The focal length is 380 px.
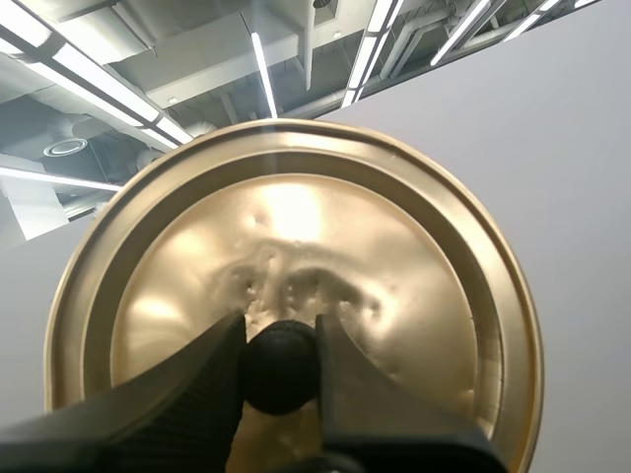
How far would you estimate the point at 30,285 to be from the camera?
0.448m

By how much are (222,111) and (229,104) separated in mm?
123

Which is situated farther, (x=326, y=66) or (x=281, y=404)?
(x=326, y=66)

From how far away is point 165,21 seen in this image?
2.061 meters

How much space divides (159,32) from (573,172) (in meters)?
2.323

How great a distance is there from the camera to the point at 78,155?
2825 millimetres

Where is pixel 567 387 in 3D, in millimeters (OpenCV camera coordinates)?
(250, 157, 387)

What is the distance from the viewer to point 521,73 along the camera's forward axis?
471 millimetres

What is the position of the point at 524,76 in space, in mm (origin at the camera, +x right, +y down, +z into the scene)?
(249, -195, 468)

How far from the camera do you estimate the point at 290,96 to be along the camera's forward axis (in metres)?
3.620

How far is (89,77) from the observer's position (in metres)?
1.328

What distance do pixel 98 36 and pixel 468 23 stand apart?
2.707m

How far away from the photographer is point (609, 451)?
15.61 inches

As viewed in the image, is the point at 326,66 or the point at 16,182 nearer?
the point at 16,182

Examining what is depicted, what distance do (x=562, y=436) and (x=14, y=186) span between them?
297.4 cm

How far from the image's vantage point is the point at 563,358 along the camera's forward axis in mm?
384

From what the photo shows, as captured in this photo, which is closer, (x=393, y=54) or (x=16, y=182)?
(x=16, y=182)
